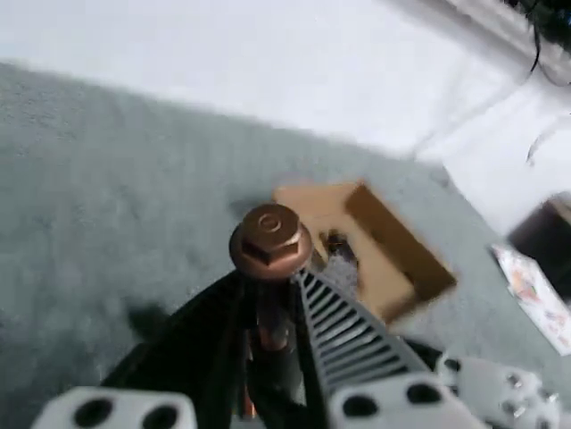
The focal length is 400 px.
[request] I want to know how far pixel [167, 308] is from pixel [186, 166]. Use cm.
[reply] 14.0 cm
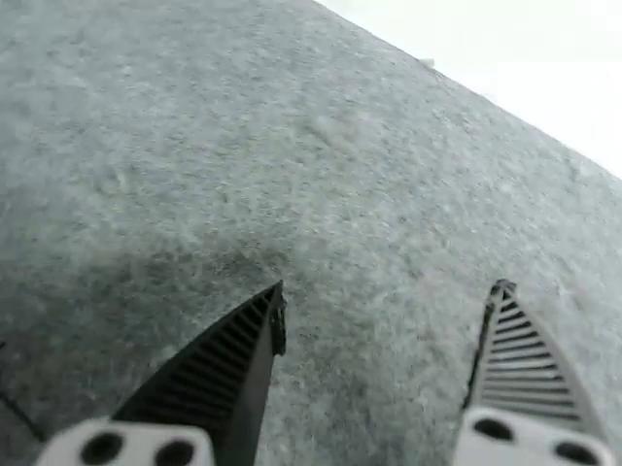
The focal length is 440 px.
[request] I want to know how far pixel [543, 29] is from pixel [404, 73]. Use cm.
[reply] 11.3 cm
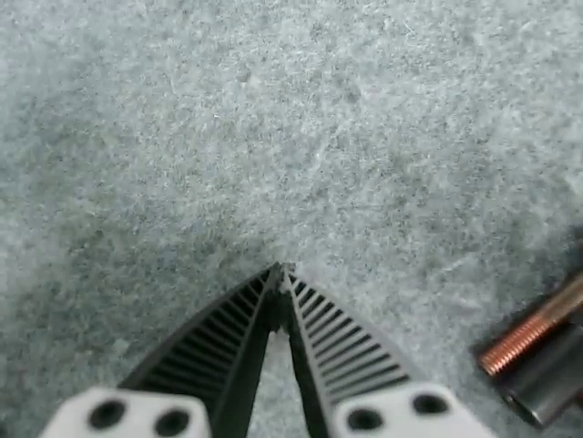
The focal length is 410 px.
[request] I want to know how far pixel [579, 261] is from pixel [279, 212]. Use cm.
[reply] 11.9 cm
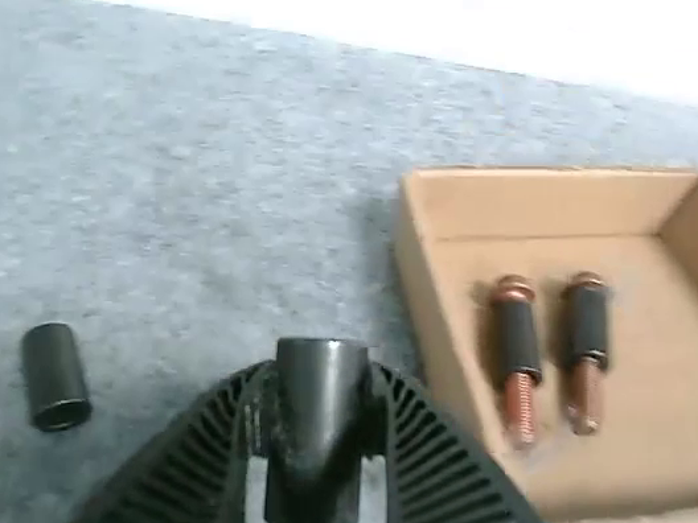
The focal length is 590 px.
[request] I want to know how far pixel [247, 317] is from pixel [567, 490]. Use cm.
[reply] 13.3 cm
